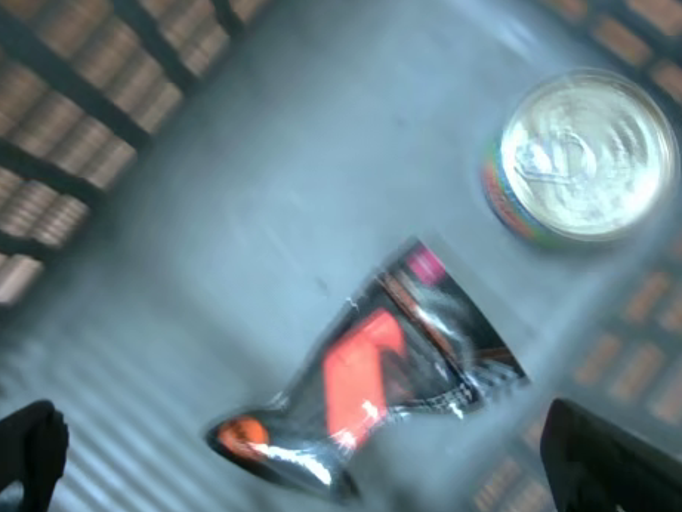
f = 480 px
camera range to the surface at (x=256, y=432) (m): 0.209
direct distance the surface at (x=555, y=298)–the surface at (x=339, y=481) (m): 0.138
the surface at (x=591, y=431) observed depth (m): 0.083
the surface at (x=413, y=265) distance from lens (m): 0.240
